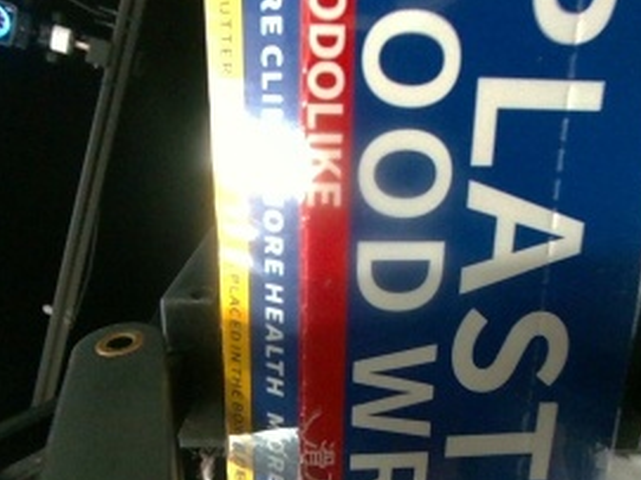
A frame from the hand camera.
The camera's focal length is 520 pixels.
Query: Which is the closer of the two, the box @ (443, 230) or the spot at (72, 275)?
Result: the box @ (443, 230)
Query: In this picture, how far from the camera is the spot at (601, 303) (metres)?
Result: approx. 0.067 metres
Query: Please tell me the depth of the spot at (512, 143) as seen from the camera. [metres]
Result: approx. 0.061 metres
Query: Checking: how far is the spot at (467, 178) from my camera right now (metres)?
Result: approx. 0.062 metres
